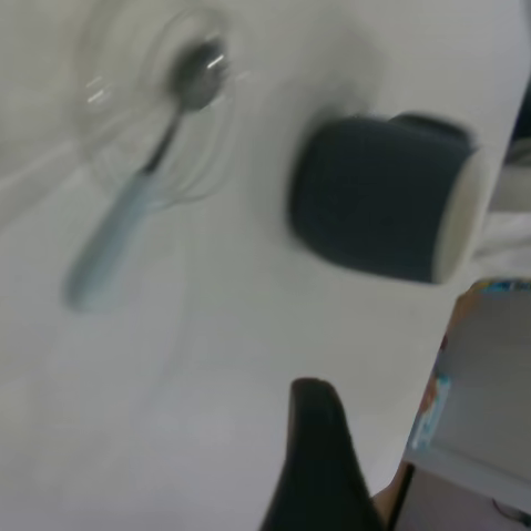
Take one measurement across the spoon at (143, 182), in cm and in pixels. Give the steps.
Physical size ≈ 13.1 cm
Edge pixels: (81, 308), (216, 39)
Apparent size = √((216 − 81)² + (308 − 39)²) = 301 px
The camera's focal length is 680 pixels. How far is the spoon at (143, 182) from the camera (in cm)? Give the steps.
Depth = focal length × physical size ÷ apparent size = 680 × 13.1 ÷ 301 = 29.6 cm
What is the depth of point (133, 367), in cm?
32.2
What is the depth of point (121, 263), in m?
0.291
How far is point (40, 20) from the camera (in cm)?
22.2
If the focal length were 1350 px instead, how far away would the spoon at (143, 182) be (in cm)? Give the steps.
Depth = focal length × physical size ÷ apparent size = 1350 × 13.1 ÷ 301 = 58.8 cm
